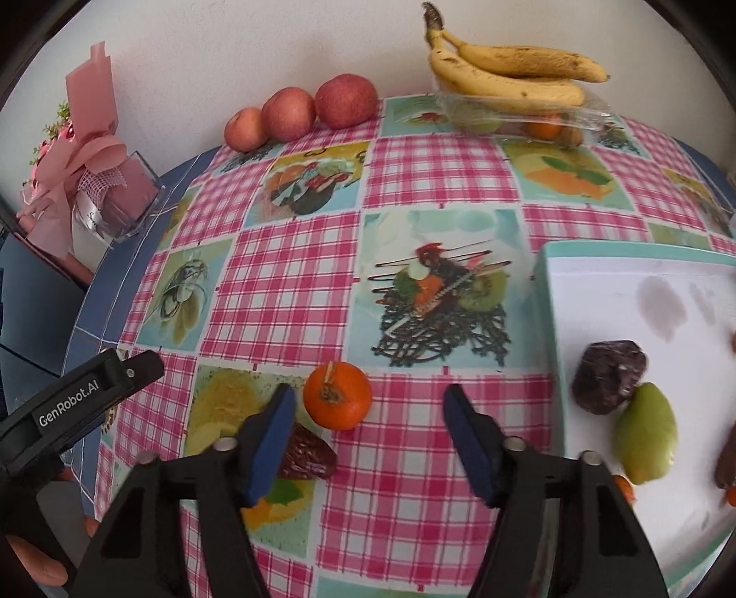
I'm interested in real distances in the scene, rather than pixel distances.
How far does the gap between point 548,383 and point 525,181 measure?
15.5 cm

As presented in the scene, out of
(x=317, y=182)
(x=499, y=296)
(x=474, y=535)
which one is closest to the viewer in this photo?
(x=474, y=535)

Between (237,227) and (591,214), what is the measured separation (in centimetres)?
30.8

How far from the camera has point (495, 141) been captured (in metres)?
0.213

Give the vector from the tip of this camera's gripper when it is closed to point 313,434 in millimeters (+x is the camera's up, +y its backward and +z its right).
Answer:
(-25, -7, -29)

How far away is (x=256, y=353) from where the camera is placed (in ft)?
0.592

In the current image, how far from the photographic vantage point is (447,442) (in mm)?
130

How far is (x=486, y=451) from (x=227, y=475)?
74 millimetres

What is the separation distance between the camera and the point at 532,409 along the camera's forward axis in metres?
0.124

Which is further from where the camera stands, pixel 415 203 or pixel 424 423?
pixel 415 203

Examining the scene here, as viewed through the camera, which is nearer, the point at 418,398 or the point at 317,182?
the point at 418,398

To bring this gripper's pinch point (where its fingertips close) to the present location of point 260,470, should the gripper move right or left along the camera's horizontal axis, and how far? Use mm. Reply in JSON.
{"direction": "left", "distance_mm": 32}

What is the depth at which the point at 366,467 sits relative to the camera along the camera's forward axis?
13.4cm

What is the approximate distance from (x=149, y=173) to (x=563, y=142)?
0.603m

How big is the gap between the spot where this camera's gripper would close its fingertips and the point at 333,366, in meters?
0.022

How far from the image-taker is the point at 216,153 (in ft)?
1.227

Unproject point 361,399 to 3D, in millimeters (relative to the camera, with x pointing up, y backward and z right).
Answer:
(-39, -131, -3)

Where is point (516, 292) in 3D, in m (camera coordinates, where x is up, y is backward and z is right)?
(0.014, -0.153, 0.090)

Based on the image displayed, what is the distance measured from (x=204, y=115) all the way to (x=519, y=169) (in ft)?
1.597

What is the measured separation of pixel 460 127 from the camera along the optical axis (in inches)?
8.65

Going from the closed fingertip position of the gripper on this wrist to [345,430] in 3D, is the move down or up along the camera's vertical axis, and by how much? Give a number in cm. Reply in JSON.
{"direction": "down", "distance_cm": 2.6}

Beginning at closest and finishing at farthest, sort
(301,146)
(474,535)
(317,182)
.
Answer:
(474,535) → (317,182) → (301,146)

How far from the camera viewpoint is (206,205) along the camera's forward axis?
28.2 centimetres

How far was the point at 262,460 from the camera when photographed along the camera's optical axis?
7.3 cm

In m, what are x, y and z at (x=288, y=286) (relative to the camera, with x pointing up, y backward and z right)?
(0.021, -0.197, -0.056)

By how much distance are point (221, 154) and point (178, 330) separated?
32.9 cm
